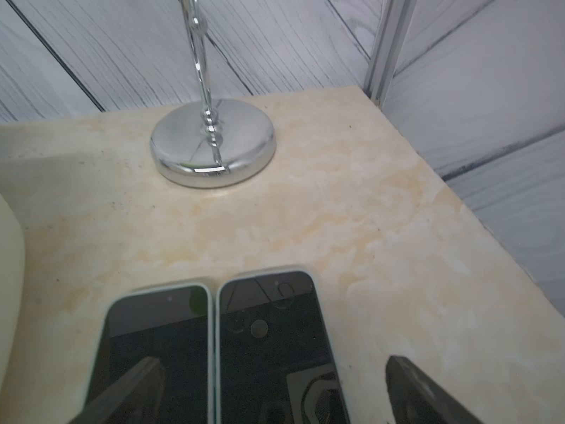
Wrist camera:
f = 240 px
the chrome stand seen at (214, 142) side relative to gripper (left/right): Left
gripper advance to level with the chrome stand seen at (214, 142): 197 mm
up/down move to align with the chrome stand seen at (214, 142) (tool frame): Up: 45 mm
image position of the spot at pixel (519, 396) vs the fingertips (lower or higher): Lower
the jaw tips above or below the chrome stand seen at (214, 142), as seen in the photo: Below
